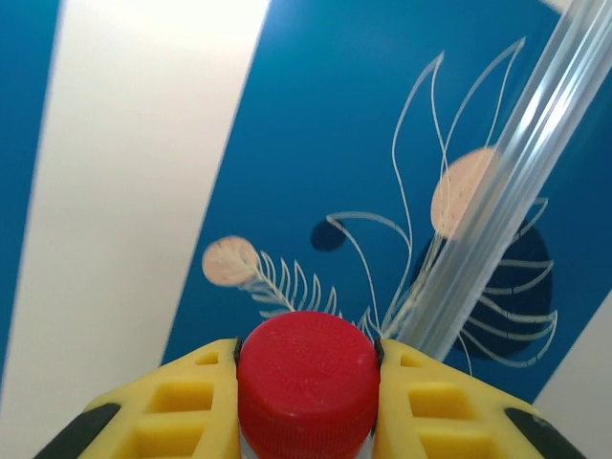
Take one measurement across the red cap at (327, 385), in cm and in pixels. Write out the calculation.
True size ≈ 2.7 cm
Edges: (238, 385), (378, 385)
Apparent size = 378 - 238 = 140 px
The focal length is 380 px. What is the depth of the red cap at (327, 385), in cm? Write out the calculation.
Distance from the camera = focal length * true size / apparent size = 380 * 2.7 / 140 = 7.3 cm
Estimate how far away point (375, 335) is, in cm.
42.6
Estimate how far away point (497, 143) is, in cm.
37.1
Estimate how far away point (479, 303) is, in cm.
38.7
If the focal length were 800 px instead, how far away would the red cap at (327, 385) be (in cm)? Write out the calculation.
Distance from the camera = focal length * true size / apparent size = 800 * 2.7 / 140 = 15.4 cm
